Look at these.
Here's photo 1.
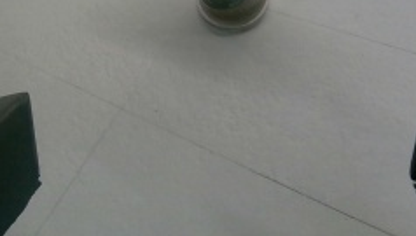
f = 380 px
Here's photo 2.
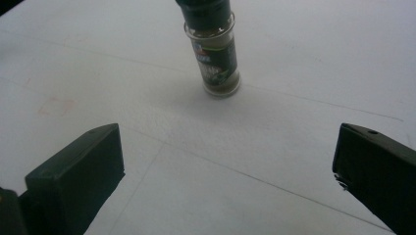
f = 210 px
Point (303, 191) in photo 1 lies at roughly 176 mm from the camera.
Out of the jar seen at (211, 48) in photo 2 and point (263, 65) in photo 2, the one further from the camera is point (263, 65) in photo 2.
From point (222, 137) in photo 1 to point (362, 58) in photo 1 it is 85 mm.
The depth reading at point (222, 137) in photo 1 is 191 mm.
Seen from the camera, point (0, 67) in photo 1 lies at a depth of 226 mm.
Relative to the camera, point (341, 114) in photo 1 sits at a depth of 189 mm.
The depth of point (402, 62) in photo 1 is 197 mm.
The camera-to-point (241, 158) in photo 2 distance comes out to 188 mm.
